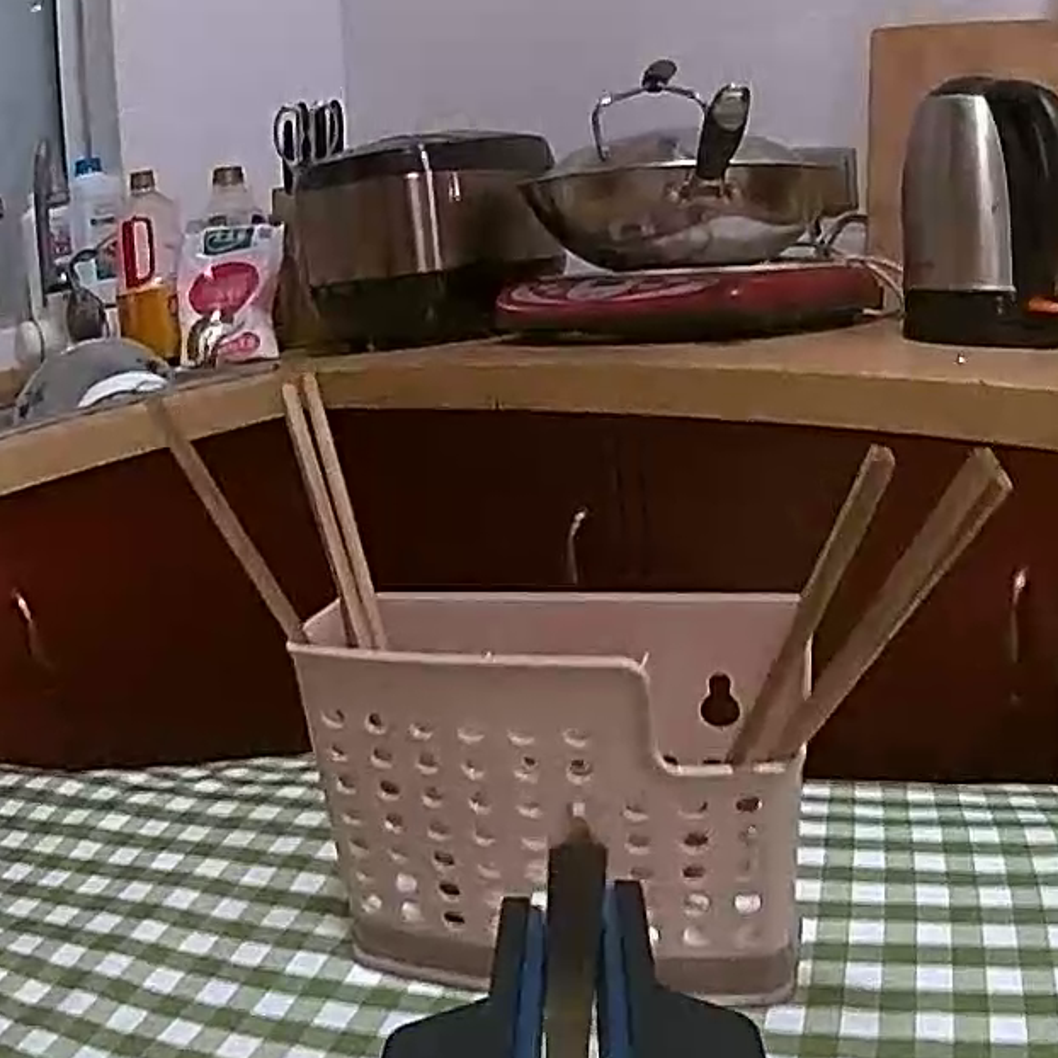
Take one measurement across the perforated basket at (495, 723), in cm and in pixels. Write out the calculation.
Real size ≈ 17.5 cm
Opposite edges: (327, 798), (798, 798)
Apparent size = 798 − 327 = 471 px
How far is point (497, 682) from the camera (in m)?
0.34
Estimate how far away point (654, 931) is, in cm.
37.9
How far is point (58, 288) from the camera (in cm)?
117.1
